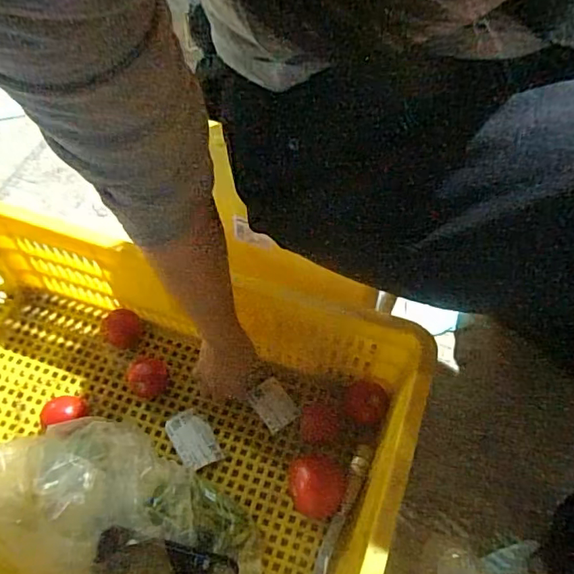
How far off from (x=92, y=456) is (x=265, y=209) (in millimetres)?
360

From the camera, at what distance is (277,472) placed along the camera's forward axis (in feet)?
2.086

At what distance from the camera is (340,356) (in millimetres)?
654

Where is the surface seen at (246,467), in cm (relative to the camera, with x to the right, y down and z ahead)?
(-5.5, 24.4, 63.8)

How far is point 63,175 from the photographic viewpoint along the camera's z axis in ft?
3.009

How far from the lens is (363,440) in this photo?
642 millimetres

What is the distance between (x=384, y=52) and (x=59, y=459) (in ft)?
1.694

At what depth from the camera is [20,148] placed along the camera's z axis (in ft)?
3.101

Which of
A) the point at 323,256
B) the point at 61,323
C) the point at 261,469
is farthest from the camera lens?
the point at 61,323

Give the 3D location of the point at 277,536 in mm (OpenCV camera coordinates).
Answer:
(-13, 316, 590)

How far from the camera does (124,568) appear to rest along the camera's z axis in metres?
0.501

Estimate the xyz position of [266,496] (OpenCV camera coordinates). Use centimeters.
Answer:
(-2.8, 27.5, 61.9)

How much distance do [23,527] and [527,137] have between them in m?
0.565

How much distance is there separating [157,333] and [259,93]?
1.486 ft

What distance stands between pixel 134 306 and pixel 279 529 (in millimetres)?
368

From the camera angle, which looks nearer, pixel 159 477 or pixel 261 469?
pixel 159 477

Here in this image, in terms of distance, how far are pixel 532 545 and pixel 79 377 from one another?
2.088ft

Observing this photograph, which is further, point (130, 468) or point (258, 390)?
point (258, 390)

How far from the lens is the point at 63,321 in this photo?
0.757 m

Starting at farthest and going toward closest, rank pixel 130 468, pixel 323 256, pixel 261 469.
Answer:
pixel 261 469
pixel 130 468
pixel 323 256

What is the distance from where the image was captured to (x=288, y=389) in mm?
702

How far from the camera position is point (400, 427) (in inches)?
20.14

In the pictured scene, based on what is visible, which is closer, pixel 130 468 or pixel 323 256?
pixel 323 256
